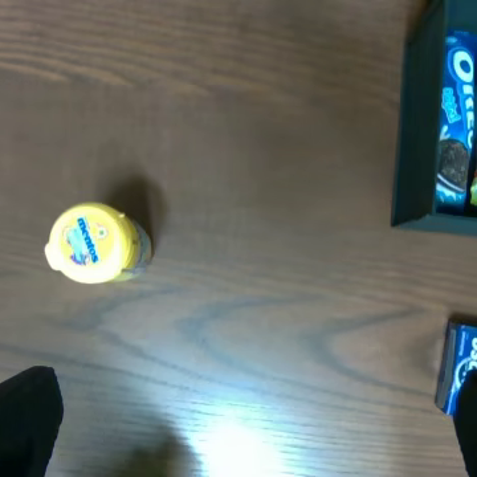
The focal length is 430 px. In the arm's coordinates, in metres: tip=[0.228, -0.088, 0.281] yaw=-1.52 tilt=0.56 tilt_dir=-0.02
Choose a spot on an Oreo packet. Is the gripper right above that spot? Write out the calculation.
Oreo packet: at (459, 123)
Where the gripper would land: (237, 308)
Offset right in the image ≈ 0.181 m
Offset up in the image ≈ 0.158 m
Image right, in the arm's axes = (cos(yaw), sin(yaw)) = (cos(-1.52), sin(-1.52)) = (0.051, -0.999)
Image up, in the arm's axes = (-sin(yaw), cos(yaw)) = (0.999, 0.051)
Move = offset right × image right + offset up × image up = 0.181 × (0.051, -0.999) + 0.158 × (0.999, 0.051) = (0.167, -0.173) m
New position = tip + move = (0.228, -0.088) + (0.167, -0.173) = (0.395, -0.261) m
Length of the move = √(0.167² + (-0.173)²) = 0.240 m
Lined up (within 0.02 m)? 0.240 ≥ 0.02, so no
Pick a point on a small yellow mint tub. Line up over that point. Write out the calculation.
Small yellow mint tub: at (100, 244)
Where the gripper would land: (237, 308)
Offset right in the image ≈ -0.096 m
Offset up in the image ≈ 0.048 m
Image right, in the arm's axes = (cos(yaw), sin(yaw)) = (cos(-1.52), sin(-1.52)) = (0.051, -0.999)
Image up, in the arm's axes = (-sin(yaw), cos(yaw)) = (0.999, 0.051)
Move = offset right × image right + offset up × image up = -0.096 × (0.051, -0.999) + 0.048 × (0.999, 0.051) = (0.043, 0.098) m
New position = tip + move = (0.228, -0.088) + (0.043, 0.098) = (0.271, 0.010) m
Length of the move = √(0.043² + 0.098²) = 0.107 m
Lined up before the move (within 0.02 m)? 0.107 ≥ 0.02, so no
